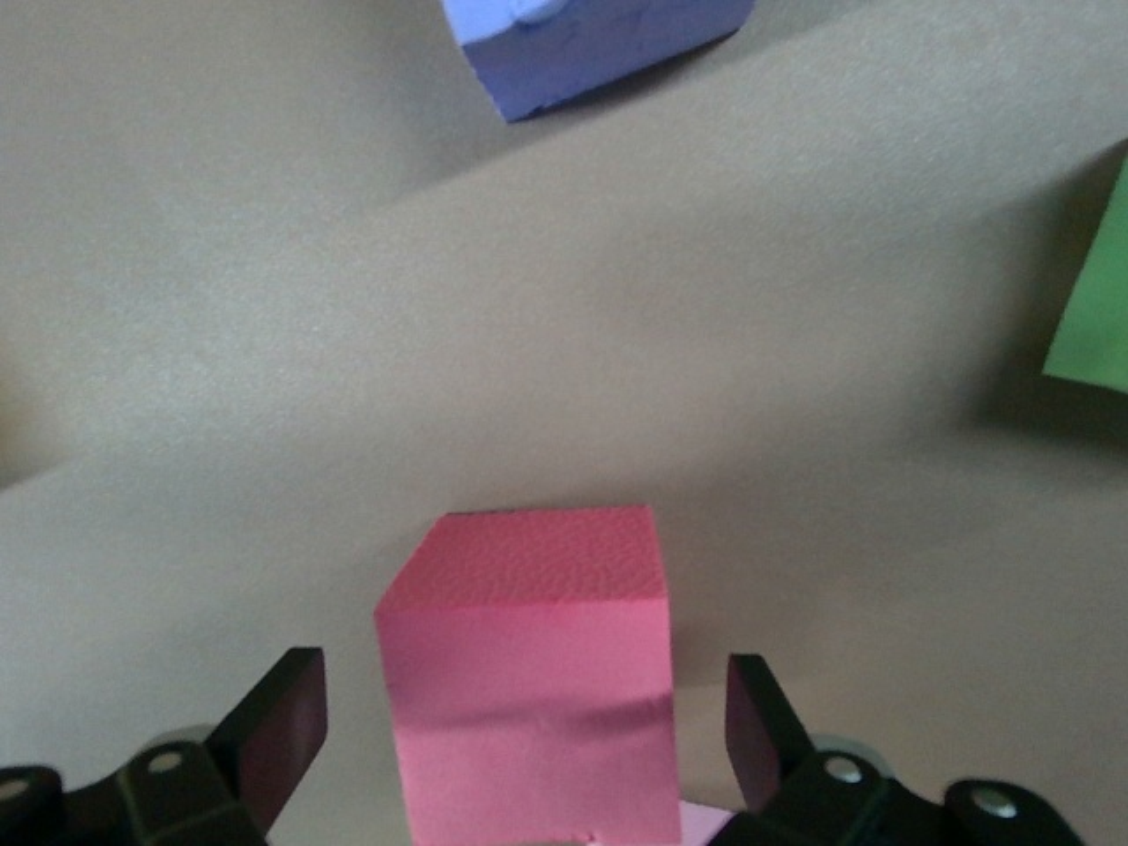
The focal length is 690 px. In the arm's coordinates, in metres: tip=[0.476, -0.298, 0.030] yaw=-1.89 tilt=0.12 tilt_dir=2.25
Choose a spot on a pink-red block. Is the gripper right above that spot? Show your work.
Pink-red block: at (526, 668)
Spot straight below the gripper: (526, 688)
Offset right in the picture ≈ 0.005 m
Offset up in the picture ≈ 0.021 m
Picture right, in the arm's axes = (cos(yaw), sin(yaw)) = (cos(-1.89), sin(-1.89)) = (-0.314, -0.949)
Picture up, in the arm's axes = (-sin(yaw), cos(yaw)) = (0.949, -0.314)
Move = offset right × picture right + offset up × picture up = 0.005 × (-0.314, -0.949) + 0.021 × (0.949, -0.314) = (0.018, -0.011) m
New position = tip + move = (0.476, -0.298) + (0.018, -0.011) = (0.494, -0.309) m
Distance to move = √(0.018² + (-0.011)²) = 0.021 m
Lined up (within 0.02 m)? 0.021 ≥ 0.02, so no
